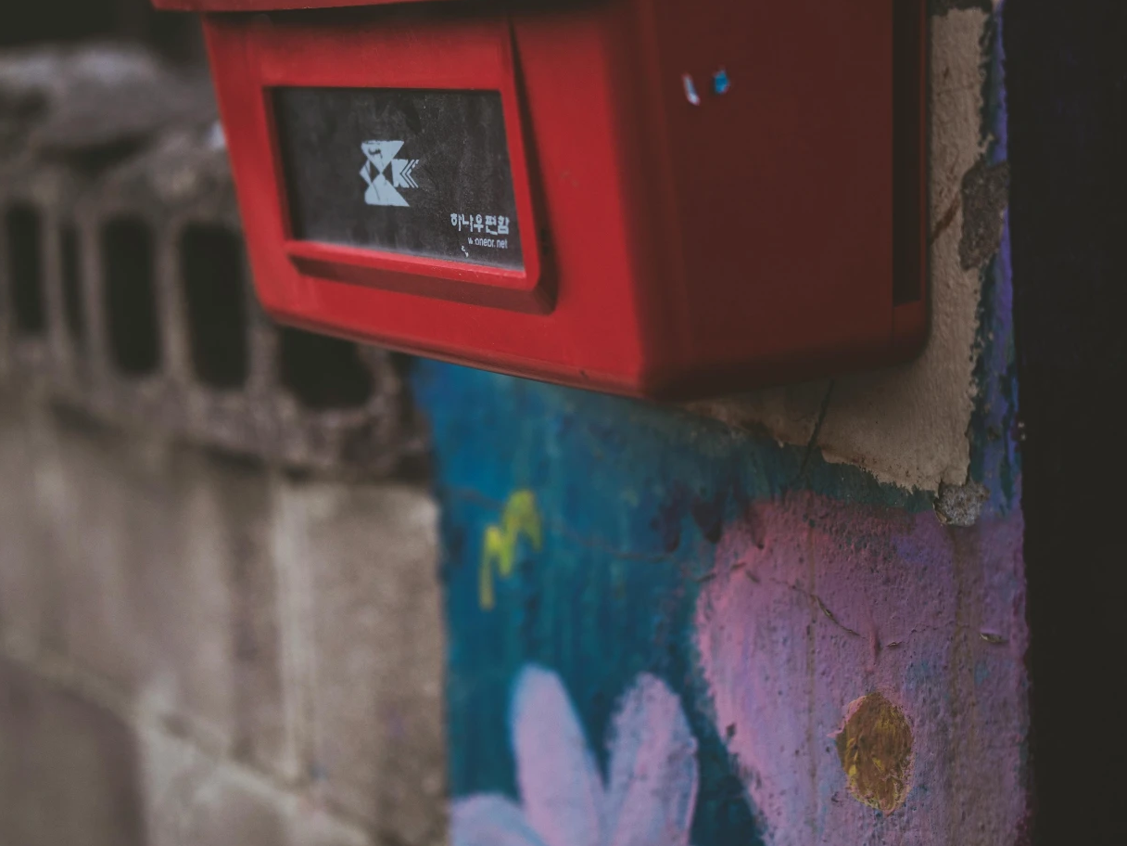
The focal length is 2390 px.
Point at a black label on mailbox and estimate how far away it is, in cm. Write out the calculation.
Location: (401, 171)
Edges: (279, 136), (514, 203)
Apparent span = sqrt((514 - 279)**2 + (203 - 136)**2) = 244 px
Actual span ~ 10.4 cm
Depth = focal length * actual span / apparent span = 2390 * 10.4 / 244 = 101.9 cm
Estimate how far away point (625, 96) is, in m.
0.889
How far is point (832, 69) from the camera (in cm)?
92.7
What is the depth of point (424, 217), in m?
1.011
